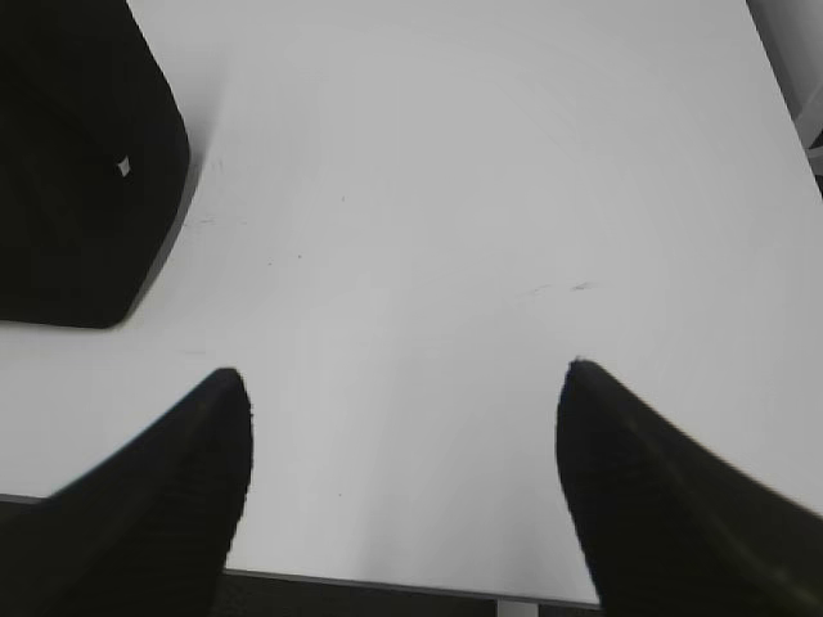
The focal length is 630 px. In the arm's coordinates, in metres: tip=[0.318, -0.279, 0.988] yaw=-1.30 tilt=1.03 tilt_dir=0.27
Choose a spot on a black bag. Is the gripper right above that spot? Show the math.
Black bag: pixel (93, 131)
Where the gripper would land: (401, 597)
Gap right in the image ~ -0.167 m
Gap up in the image ~ 0.223 m
Image right, in the arm's axes = (cos(yaw), sin(yaw)) = (cos(-1.30), sin(-1.30)) = (0.267, -0.964)
Image up, in the arm's axes = (-sin(yaw), cos(yaw)) = (0.964, 0.267)
Move = gap right * image right + gap up * image up = -0.167 * (0.267, -0.964) + 0.223 * (0.964, 0.267) = (0.170, 0.221) m
Goal = tip + move = (0.318, -0.279) + (0.170, 0.221) = (0.488, -0.058) m
Length of the move = sqrt(0.170**2 + 0.221**2) = 0.279 m
Lined up (within 0.02 m)? 0.279 >= 0.02, so no
